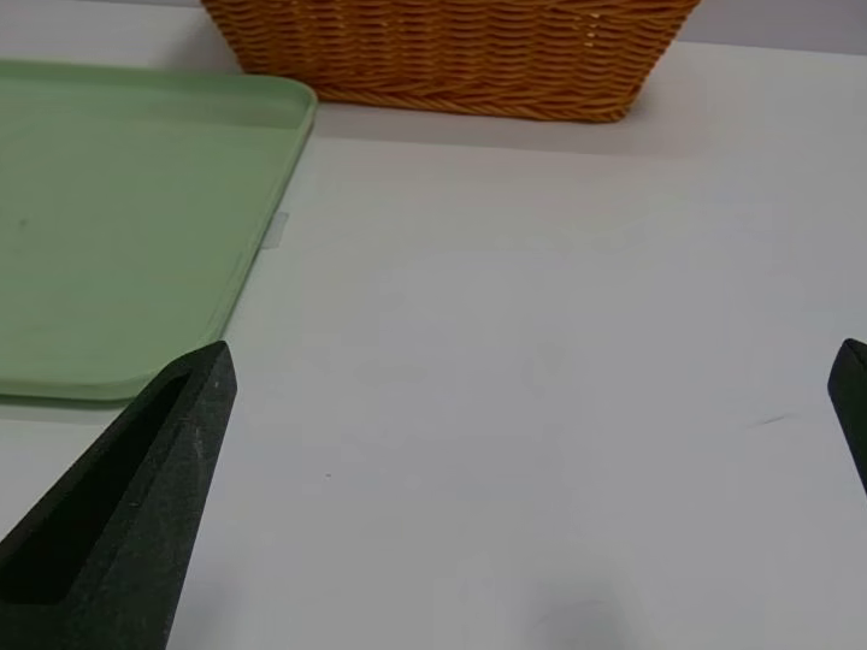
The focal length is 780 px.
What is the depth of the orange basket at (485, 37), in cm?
42.4
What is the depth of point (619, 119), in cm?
45.9
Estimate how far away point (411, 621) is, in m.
0.205
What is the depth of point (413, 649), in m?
0.199
